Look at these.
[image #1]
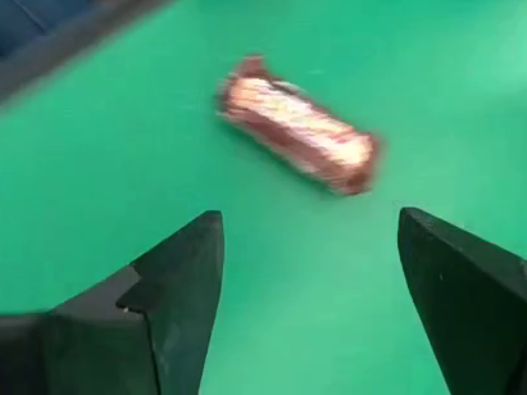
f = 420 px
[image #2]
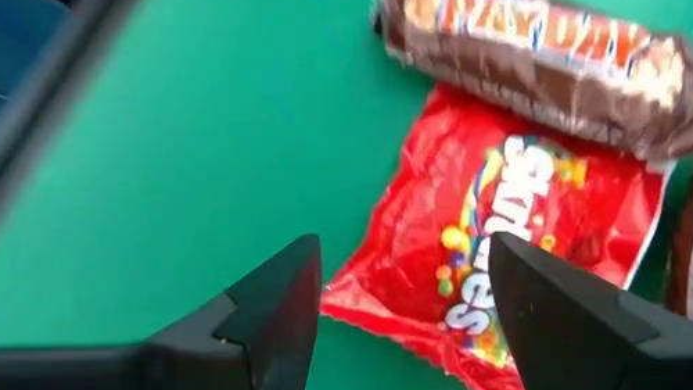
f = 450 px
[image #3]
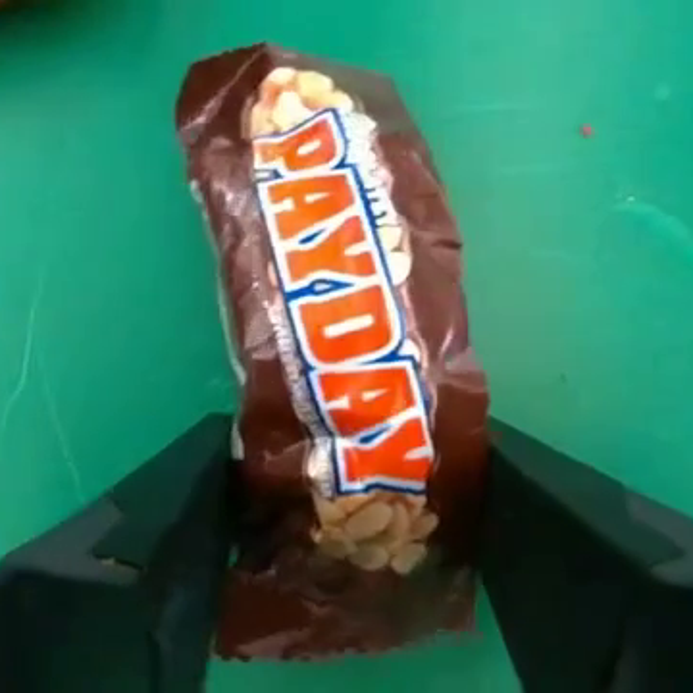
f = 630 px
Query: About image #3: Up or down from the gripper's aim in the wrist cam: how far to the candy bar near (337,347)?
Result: Looking through the wrist camera, the vertical separation between the gripper's forward line and the candy bar near (337,347) is 0.027 m up.
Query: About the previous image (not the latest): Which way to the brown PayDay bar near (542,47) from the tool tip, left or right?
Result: In the photo, the brown PayDay bar near (542,47) is found to the right of the gripper.
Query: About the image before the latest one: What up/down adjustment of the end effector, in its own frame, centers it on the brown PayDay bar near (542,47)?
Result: In tool coordinates, the vertical delta from the gripper's pointing axis to the brown PayDay bar near (542,47) is 0.048 m up.
